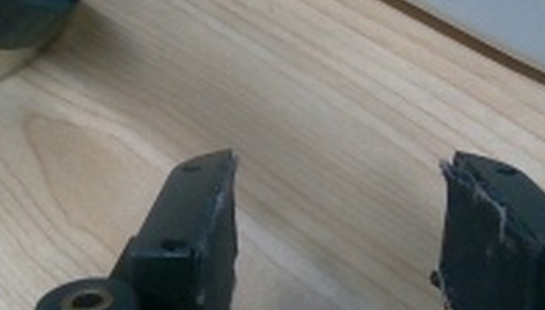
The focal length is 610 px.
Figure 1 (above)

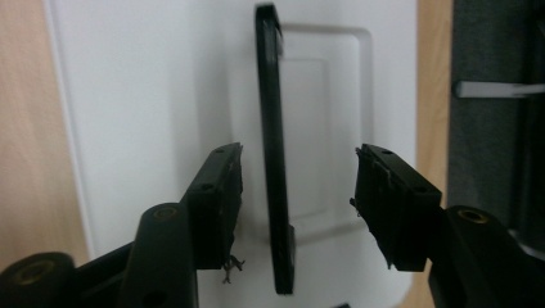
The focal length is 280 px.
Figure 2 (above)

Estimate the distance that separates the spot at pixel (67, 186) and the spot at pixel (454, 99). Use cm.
136.9 cm
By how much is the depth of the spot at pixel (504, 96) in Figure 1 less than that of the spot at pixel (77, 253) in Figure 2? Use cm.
8.5 cm
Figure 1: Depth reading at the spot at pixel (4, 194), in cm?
14.0 cm
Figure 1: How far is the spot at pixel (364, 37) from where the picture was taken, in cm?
16.4 cm
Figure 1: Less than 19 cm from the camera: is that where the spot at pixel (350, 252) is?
yes
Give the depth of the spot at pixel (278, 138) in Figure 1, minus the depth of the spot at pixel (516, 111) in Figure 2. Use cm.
-118.7 cm
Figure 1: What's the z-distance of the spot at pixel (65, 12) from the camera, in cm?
12.6 cm
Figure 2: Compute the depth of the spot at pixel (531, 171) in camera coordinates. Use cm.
142.2 cm
